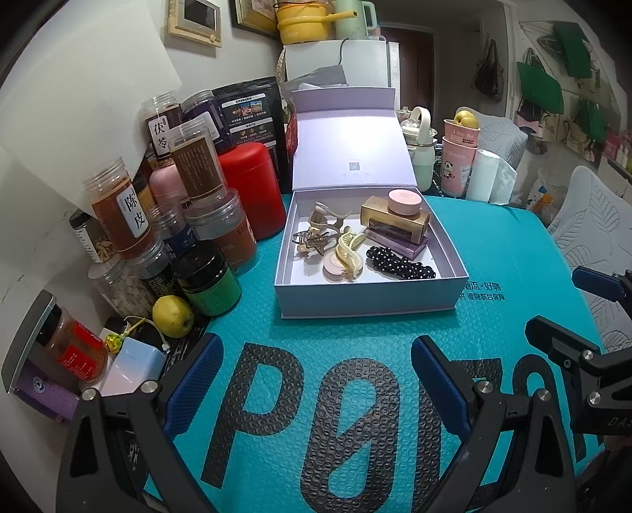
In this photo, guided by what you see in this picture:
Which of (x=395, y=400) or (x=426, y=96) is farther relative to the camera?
(x=426, y=96)

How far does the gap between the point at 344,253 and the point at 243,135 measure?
0.953ft

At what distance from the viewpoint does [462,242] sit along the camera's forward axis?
0.36 metres

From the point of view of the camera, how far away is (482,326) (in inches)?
9.67

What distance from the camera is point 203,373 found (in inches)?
3.48

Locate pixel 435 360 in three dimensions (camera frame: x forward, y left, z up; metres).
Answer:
(0.085, -0.050, -0.039)

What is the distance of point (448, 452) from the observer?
0.15m

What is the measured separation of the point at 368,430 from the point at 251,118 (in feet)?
1.66

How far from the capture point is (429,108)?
276.4 cm

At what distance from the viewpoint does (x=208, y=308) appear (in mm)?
285

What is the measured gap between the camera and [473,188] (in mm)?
448

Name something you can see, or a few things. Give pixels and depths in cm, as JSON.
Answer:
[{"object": "red canister", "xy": [253, 190], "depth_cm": 34.9}, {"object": "black beaded clip", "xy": [399, 266], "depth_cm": 30.7}, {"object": "pink round tin", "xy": [404, 202], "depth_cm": 31.4}, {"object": "green-labelled jar", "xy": [213, 284], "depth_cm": 27.2}, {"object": "pale blue block", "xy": [134, 363], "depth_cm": 21.7}, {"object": "lemon", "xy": [174, 316], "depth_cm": 25.6}]

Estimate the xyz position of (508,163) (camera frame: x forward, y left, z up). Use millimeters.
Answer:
(468, -542, 290)

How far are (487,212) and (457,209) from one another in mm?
76

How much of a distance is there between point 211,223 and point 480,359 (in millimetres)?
370

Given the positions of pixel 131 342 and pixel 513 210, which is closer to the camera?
pixel 131 342

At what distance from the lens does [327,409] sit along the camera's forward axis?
0.21 meters

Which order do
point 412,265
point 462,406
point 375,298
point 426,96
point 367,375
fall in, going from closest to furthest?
point 462,406 → point 367,375 → point 375,298 → point 412,265 → point 426,96
